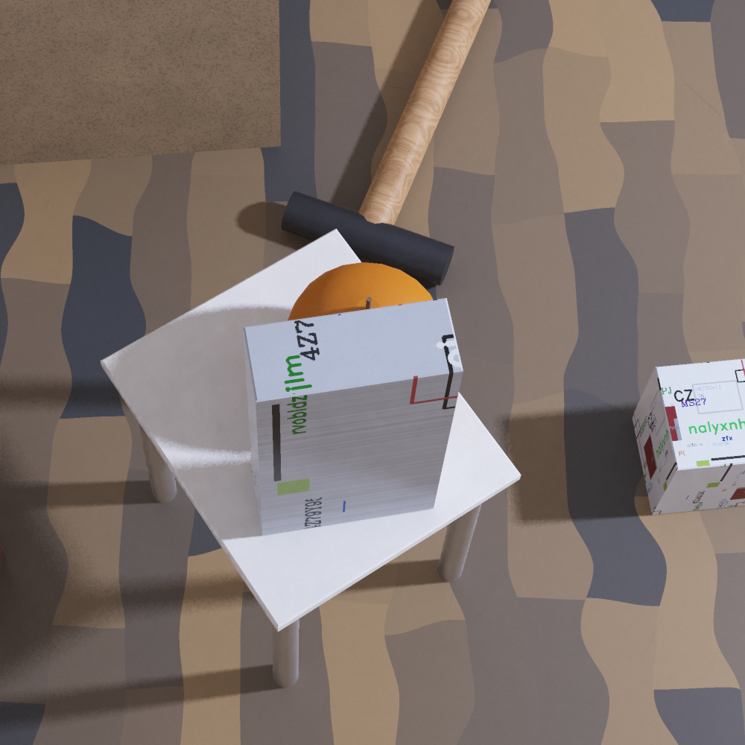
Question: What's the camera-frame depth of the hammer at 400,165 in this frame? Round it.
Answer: About 110 centimeters.

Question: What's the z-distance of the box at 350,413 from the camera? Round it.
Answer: About 71 centimeters.

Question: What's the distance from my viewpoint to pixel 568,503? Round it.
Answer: About 103 centimeters.

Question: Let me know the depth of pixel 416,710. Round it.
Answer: About 97 centimeters.

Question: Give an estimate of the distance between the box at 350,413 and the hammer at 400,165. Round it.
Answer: About 42 centimeters.

